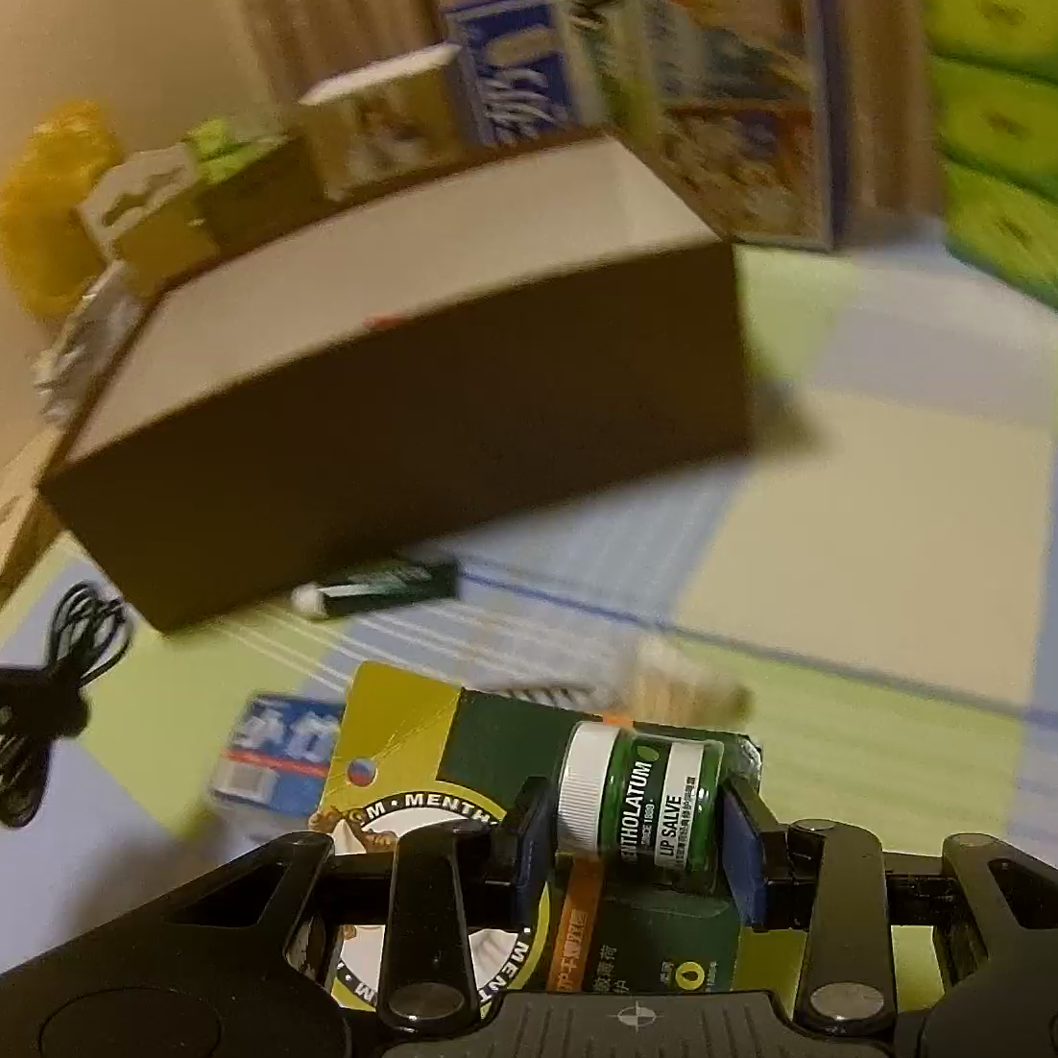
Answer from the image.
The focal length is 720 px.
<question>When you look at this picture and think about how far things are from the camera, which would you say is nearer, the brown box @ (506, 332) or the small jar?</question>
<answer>The small jar</answer>
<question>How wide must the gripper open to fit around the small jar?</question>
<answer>3.0 centimetres</answer>
